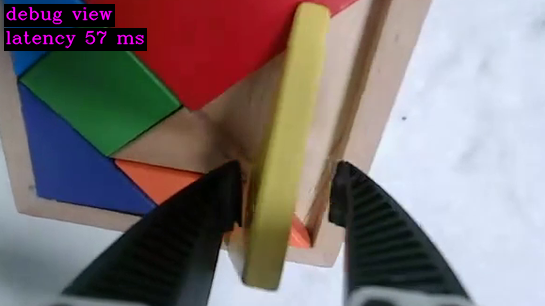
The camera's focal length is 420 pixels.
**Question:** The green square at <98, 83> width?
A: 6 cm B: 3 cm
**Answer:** B

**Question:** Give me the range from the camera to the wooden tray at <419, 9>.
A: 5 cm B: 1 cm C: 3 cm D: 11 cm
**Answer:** D

